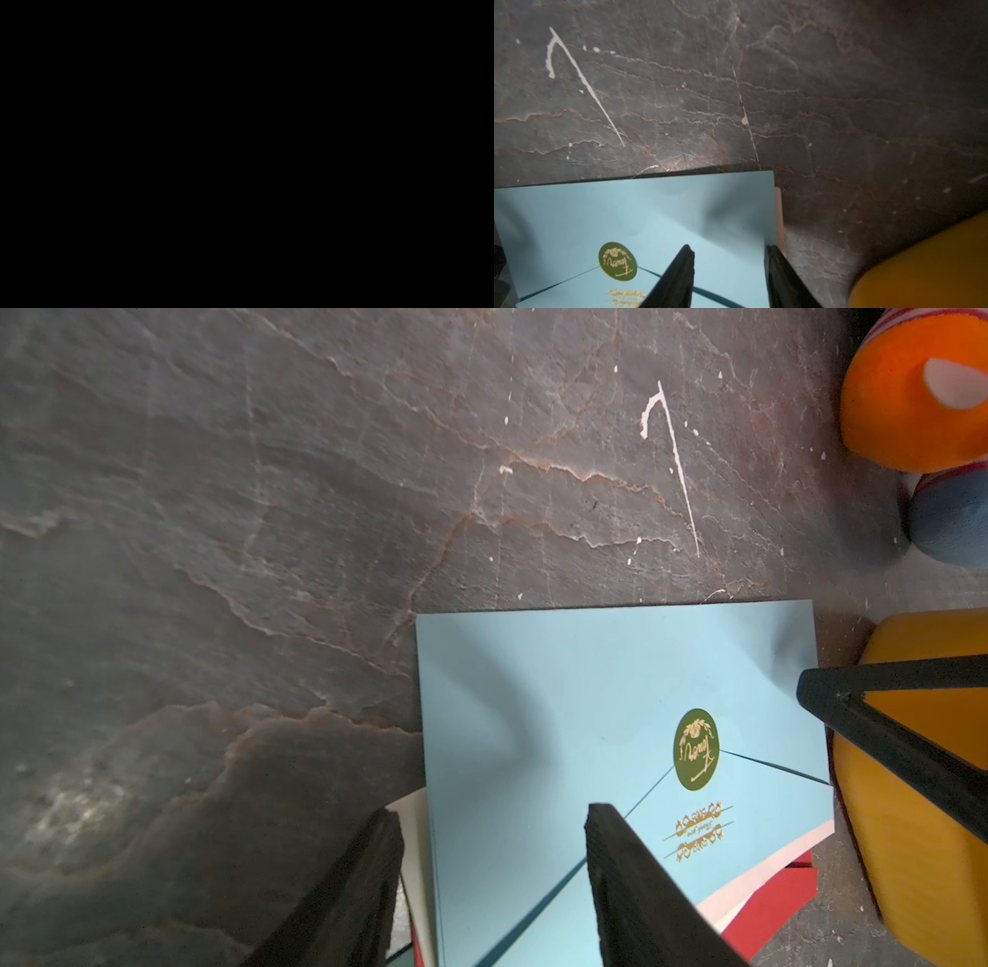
**For this image, determine the depth of point (747, 261). I need it in inches.**
4.3 in

**What's the distance to the blue envelope at (654, 213) from the camera position? I need it in inches.**
4.4 in

**please estimate depth for point (852, 189)
I need it in inches.**
3.6 in

**How far away from the viewer does point (828, 160) sit? I need it in inches.**
3.5 in

**From the camera, how far is point (838, 16)? I need it in inches.**
2.9 in

**What's the depth of point (715, 64) in this frame? I need it in inches.**
3.4 in

**the depth at point (791, 95)? I need it in inches.**
3.3 in

